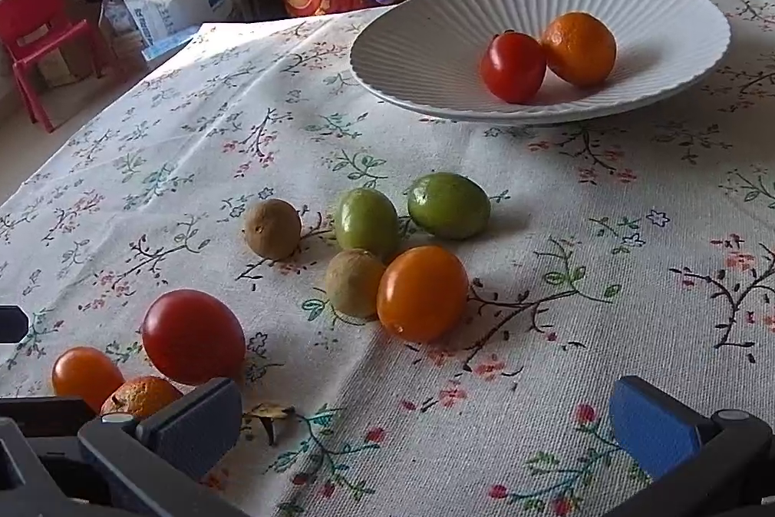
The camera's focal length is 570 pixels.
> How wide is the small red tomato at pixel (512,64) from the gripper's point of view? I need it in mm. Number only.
32
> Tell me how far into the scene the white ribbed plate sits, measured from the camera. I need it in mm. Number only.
317
